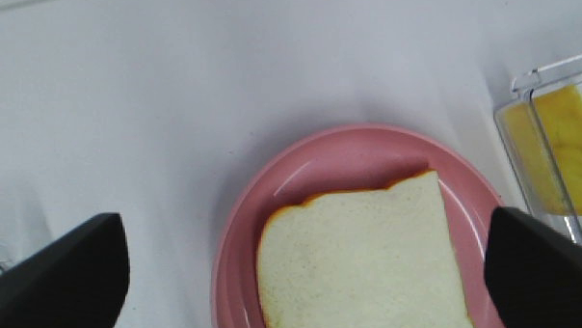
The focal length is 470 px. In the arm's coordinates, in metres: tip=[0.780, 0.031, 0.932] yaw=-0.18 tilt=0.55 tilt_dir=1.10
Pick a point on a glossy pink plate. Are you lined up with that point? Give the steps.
Glossy pink plate: pixel (369, 154)
Spot straight below the gripper: (248, 213)
Gap right in the picture: about 0.084 m
Gap up in the picture: about 0.041 m
Picture right, in the arm's axes = (cos(yaw), sin(yaw)) = (cos(-0.18), sin(-0.18)) = (0.984, -0.179)
Picture up, in the arm's axes = (-sin(yaw), cos(yaw)) = (0.179, 0.984)
Move = gap right * picture right + gap up * picture up = 0.084 * (0.984, -0.179) + 0.041 * (0.179, 0.984) = (0.090, 0.025) m
Target = tip + move = (0.780, 0.031) + (0.090, 0.025) = (0.870, 0.056) m
Length of the move = sqrt(0.090^2 + 0.025^2) = 0.093 m
Lined up (within 0.02 m)? 0.093 >= 0.02, so no
